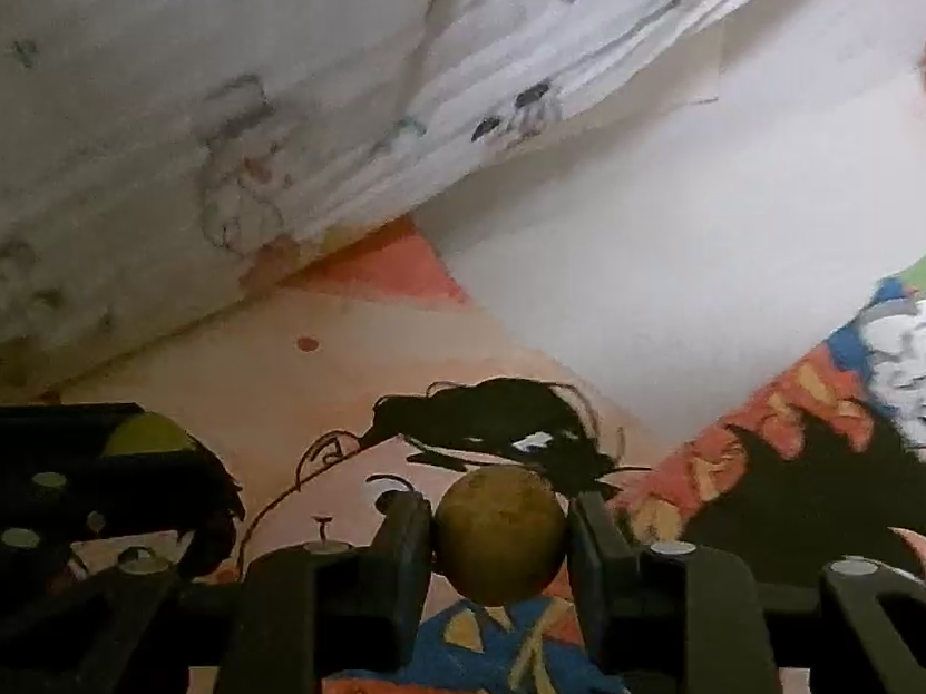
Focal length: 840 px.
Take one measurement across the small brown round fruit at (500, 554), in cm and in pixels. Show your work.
Actual size ≈ 2.3 cm
Edges: (500, 465), (500, 605)
Size in the image = 605 - 465 = 140 px
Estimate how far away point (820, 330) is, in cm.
28.7
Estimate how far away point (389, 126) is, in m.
0.27
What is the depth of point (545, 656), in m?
0.20
